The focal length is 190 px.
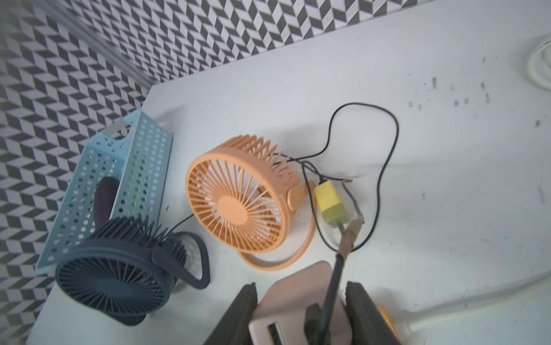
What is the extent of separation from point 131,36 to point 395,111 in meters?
0.670

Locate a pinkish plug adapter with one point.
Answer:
(286, 298)

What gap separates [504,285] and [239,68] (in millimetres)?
563

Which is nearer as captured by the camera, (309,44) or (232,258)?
(232,258)

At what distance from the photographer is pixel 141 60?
0.578 m

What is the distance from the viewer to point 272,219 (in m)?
0.213

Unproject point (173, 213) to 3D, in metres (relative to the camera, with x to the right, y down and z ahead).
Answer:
(-0.213, 0.065, 0.372)

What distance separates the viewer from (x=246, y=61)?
49.1 centimetres

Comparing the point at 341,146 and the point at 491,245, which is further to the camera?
the point at 341,146

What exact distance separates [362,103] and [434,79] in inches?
3.95

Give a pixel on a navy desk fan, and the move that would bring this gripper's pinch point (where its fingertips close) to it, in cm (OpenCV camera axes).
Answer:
(116, 277), offset (-20.6, 6.4, 14.1)

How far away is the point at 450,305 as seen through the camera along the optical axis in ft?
0.603

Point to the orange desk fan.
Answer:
(239, 203)

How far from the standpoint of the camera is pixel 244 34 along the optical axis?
0.448m

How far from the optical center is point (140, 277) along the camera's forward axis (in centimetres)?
24.1

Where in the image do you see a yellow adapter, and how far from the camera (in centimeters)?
[327, 203], 22.5 centimeters

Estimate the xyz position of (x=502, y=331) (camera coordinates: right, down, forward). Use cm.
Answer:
(18.9, 12.4, 16.5)

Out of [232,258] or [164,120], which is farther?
[164,120]

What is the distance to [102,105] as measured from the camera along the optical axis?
590 mm

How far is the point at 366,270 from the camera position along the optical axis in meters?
0.220

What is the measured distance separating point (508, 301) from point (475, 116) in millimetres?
189
